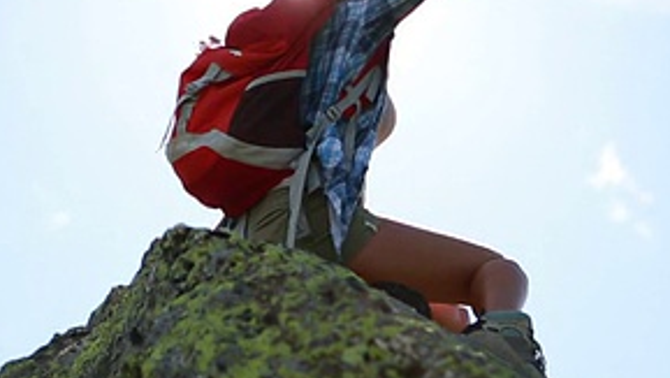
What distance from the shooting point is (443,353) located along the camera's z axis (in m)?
5.67

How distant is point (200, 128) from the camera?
8.65 metres

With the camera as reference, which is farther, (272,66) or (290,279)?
(272,66)

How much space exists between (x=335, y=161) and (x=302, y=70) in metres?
0.61

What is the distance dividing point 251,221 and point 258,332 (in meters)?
2.55

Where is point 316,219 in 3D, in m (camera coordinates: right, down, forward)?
(-0.11, 0.18, 8.64)

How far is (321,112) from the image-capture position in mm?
8541

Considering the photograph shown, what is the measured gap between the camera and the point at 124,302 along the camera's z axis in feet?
26.6

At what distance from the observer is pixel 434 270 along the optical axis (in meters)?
8.77

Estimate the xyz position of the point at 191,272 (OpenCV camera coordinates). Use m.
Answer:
(-0.69, 0.40, 6.95)

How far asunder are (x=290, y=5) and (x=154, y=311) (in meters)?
2.67

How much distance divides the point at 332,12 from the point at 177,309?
2766 mm

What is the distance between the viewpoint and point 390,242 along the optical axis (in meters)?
8.79

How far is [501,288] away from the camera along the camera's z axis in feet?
27.6

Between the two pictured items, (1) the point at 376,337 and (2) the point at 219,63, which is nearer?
(1) the point at 376,337

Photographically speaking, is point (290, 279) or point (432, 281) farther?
point (432, 281)

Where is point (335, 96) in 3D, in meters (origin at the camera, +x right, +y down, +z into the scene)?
(0.00, -0.55, 8.57)

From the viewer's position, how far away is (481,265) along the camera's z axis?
8.68 m

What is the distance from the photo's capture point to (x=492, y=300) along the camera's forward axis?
8.31 metres

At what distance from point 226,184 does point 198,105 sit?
54 centimetres

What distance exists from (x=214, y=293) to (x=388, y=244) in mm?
2351
